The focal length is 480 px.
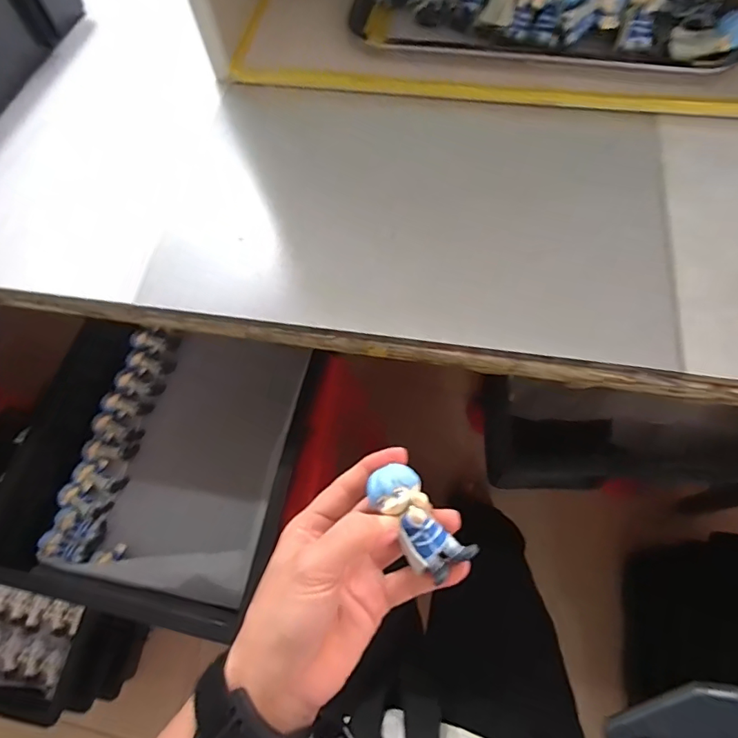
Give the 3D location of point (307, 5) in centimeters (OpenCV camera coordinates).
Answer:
(-5.6, -32.7, 43.6)

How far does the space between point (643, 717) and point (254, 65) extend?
21.17 inches

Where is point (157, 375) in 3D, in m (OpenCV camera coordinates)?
(-0.280, 0.009, 0.641)

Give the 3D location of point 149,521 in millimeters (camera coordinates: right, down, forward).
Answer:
(-276, 192, 609)

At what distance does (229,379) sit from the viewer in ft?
2.193

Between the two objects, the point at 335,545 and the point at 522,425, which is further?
the point at 522,425

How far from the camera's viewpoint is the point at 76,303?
38.7 cm

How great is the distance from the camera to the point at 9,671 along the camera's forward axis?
0.774 m

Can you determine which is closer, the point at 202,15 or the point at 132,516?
the point at 202,15

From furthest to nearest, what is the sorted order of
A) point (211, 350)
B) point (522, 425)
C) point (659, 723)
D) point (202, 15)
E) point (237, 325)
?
point (211, 350)
point (522, 425)
point (202, 15)
point (237, 325)
point (659, 723)

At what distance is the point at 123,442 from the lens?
0.599m

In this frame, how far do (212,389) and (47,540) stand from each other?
0.253 meters

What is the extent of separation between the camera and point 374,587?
0.875ft

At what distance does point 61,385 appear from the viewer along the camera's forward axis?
56.4cm

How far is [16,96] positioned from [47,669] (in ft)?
2.667

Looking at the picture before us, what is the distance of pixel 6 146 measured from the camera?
460 millimetres

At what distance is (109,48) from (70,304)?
1.136 feet

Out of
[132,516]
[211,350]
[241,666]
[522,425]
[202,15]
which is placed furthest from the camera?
[211,350]

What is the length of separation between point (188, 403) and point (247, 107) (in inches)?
14.67

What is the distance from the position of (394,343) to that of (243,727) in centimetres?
23.7

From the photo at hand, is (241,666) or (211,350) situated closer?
(241,666)

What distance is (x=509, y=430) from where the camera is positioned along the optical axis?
545mm

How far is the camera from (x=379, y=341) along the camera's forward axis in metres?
0.352
